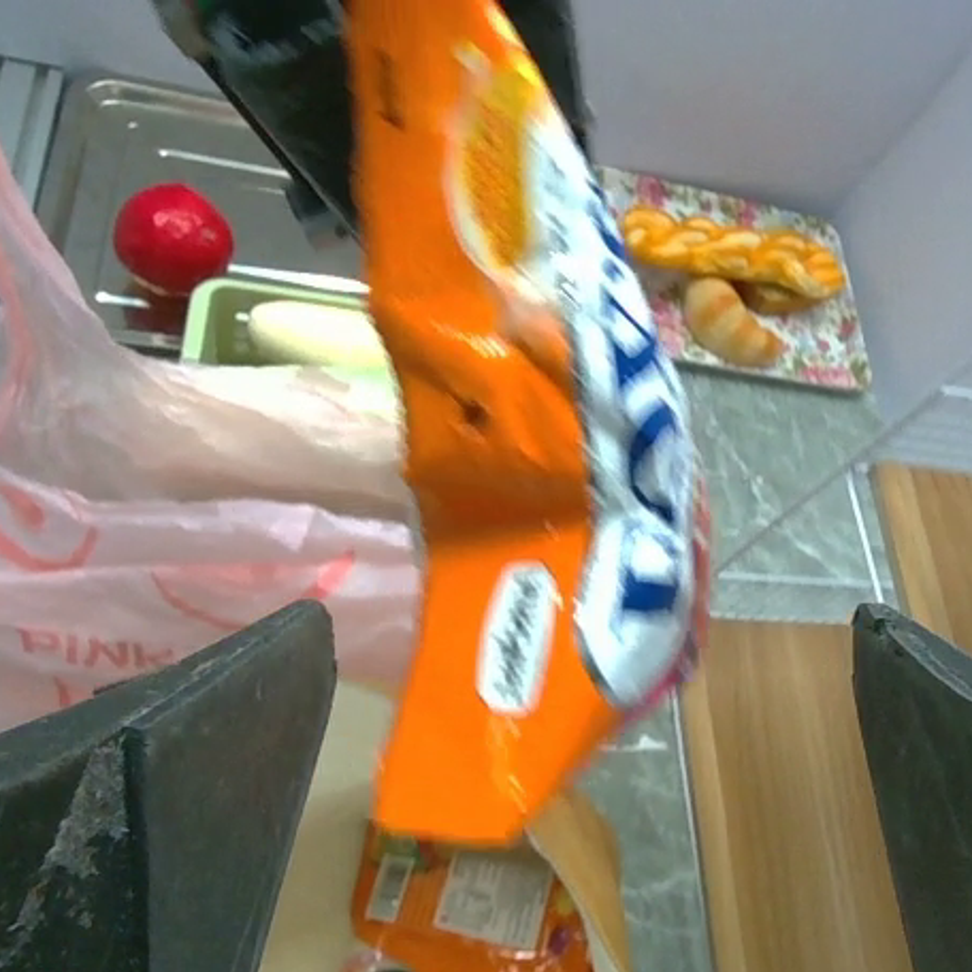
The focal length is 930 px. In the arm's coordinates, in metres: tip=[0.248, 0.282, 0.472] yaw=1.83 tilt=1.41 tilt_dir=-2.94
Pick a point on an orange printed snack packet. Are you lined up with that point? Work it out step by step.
Orange printed snack packet: at (553, 478)
Spot straight below the gripper: (588, 623)
Error right in the image: about -0.010 m
Error up in the image: about 0.019 m
Image right, in the arm's axes = (cos(yaw), sin(yaw)) = (cos(1.83), sin(1.83)) = (-0.256, 0.967)
Image up, in the arm's axes = (-sin(yaw), cos(yaw)) = (-0.967, -0.256)
Move = error right * image right + error up * image up = -0.010 * (-0.256, 0.967) + 0.019 * (-0.967, -0.256) = (-0.016, -0.015) m
Goal = tip + move = (0.248, 0.282) + (-0.016, -0.015) = (0.232, 0.267) m
Length of the move = sqrt((-0.016)^2 + (-0.015)^2) = 0.022 m
Lined up (within 0.02 m)? 0.022 >= 0.02, so no
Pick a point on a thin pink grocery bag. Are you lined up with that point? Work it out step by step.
Thin pink grocery bag: at (33, 544)
Spot straight below the gripper: (588, 623)
Error right in the image: about -0.146 m
Error up in the image: about 0.103 m
Image right, in the arm's axes = (cos(yaw), sin(yaw)) = (cos(1.83), sin(1.83)) = (-0.256, 0.967)
Image up, in the arm's axes = (-sin(yaw), cos(yaw)) = (-0.967, -0.256)
Move = error right * image right + error up * image up = -0.146 * (-0.256, 0.967) + 0.103 * (-0.967, -0.256) = (-0.062, -0.168) m
Goal = tip + move = (0.248, 0.282) + (-0.062, -0.168) = (0.186, 0.114) m
Length of the move = sqrt((-0.062)^2 + (-0.168)^2) = 0.179 m
Lined up (within 0.02 m)? 0.179 >= 0.02, so no
